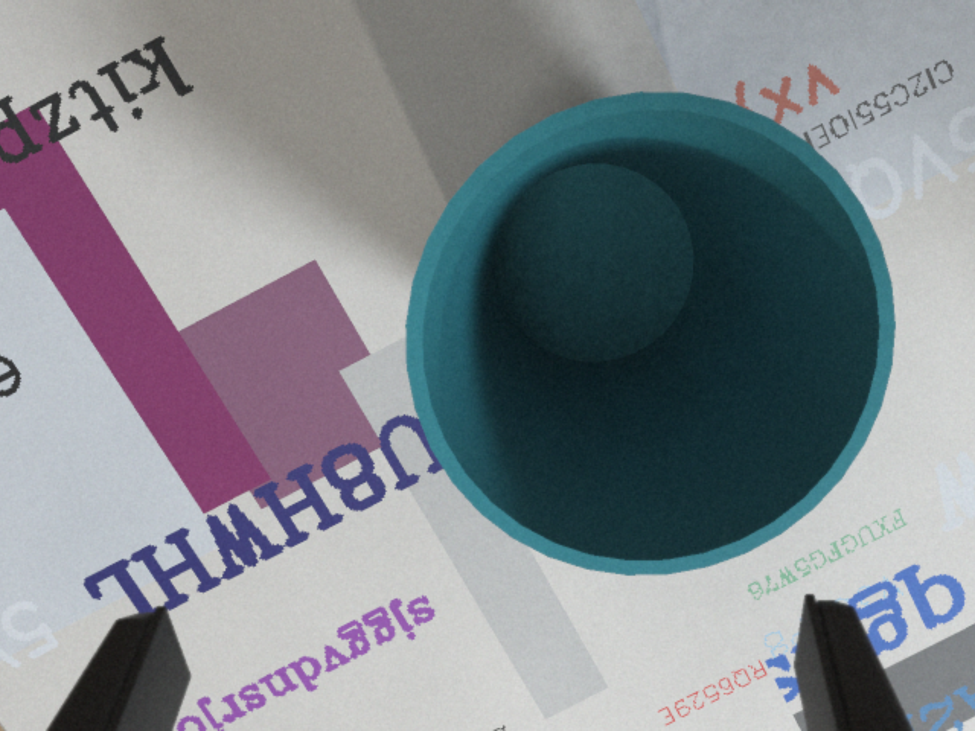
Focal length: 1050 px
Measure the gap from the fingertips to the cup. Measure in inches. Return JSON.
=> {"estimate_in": 7.9}
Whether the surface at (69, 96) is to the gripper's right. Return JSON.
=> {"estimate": false}
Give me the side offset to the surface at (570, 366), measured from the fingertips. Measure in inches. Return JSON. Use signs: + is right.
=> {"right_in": 0.3}
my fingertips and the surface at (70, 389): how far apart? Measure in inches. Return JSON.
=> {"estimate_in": 9.2}
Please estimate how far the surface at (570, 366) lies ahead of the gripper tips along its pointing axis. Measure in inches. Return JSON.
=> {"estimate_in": 6.7}
